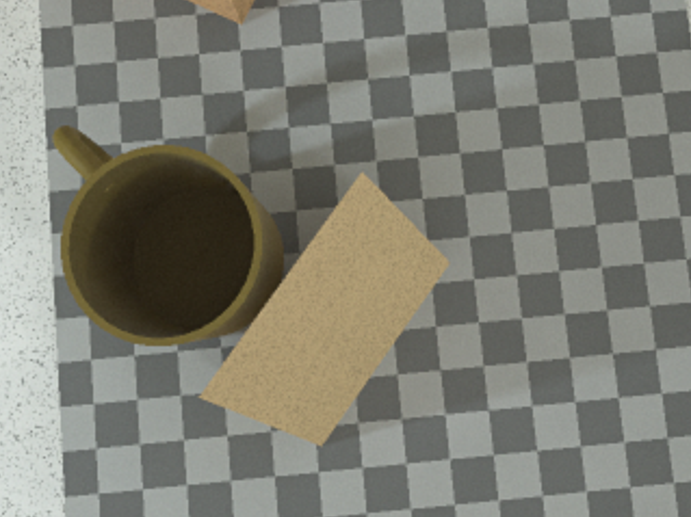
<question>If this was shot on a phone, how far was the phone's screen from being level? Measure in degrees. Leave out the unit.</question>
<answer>3</answer>
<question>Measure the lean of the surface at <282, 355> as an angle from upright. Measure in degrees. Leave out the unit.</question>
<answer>28</answer>
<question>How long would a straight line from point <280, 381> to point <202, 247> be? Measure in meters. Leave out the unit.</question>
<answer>0.09</answer>
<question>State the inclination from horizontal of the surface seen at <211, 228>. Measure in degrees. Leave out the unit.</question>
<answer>0</answer>
